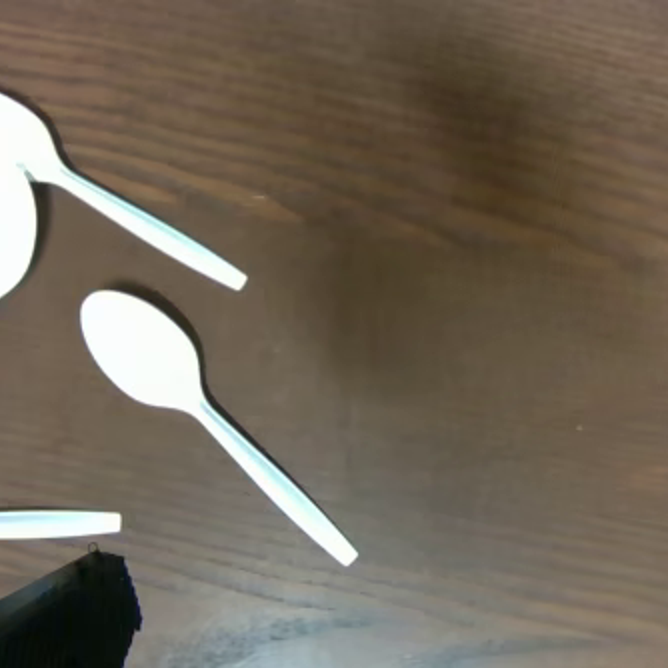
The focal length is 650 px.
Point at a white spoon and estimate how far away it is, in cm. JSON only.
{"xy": [137, 341], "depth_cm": 30.1}
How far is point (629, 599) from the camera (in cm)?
31.0
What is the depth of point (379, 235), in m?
0.32
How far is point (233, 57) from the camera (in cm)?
32.9
